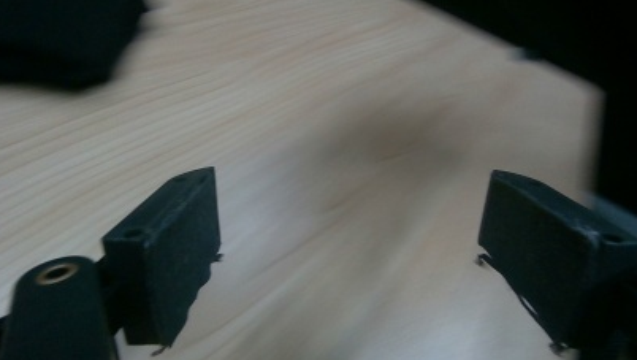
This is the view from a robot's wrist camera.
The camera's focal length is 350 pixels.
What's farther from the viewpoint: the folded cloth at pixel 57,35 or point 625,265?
the folded cloth at pixel 57,35

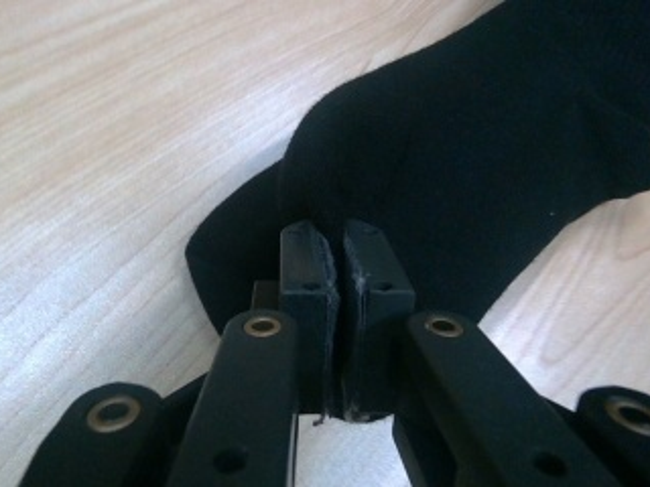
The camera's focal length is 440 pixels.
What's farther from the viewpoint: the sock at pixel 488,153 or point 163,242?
the sock at pixel 488,153

